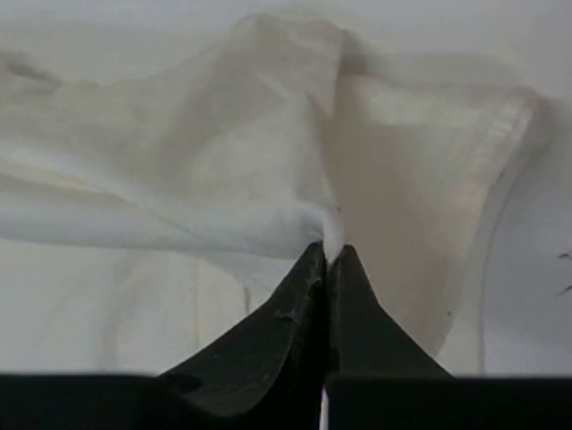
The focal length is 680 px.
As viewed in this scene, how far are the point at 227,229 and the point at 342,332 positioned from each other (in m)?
0.114

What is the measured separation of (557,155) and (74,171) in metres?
0.175

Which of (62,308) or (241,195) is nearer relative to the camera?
(241,195)

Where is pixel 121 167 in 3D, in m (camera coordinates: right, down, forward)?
(-0.054, -0.016, 0.228)

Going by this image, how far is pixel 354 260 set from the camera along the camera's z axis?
13.4 centimetres

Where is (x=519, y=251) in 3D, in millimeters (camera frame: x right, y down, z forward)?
(89, 14, 250)

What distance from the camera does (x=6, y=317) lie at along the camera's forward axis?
0.987 feet

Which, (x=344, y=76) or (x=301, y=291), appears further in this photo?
(x=344, y=76)

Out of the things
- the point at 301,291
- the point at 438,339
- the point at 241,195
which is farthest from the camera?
the point at 438,339

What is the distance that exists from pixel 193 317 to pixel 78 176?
0.252 ft

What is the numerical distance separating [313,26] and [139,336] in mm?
145

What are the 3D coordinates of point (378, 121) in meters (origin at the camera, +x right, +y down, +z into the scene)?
(0.036, -0.036, 0.256)

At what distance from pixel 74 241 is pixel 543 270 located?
17.7 cm

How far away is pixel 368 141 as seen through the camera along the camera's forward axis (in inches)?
10.01

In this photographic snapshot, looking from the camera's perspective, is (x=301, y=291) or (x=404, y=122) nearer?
(x=301, y=291)

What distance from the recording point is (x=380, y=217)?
249 millimetres

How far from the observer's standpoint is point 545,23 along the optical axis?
25.0 cm

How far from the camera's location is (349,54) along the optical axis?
26.9 centimetres

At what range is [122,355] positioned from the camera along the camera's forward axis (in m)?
0.287

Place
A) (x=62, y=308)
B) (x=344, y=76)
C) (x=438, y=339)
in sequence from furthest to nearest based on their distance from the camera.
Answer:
(x=62, y=308) > (x=344, y=76) > (x=438, y=339)

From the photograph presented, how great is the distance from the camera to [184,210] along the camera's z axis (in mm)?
215

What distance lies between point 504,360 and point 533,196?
6.3 centimetres

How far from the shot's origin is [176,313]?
282mm
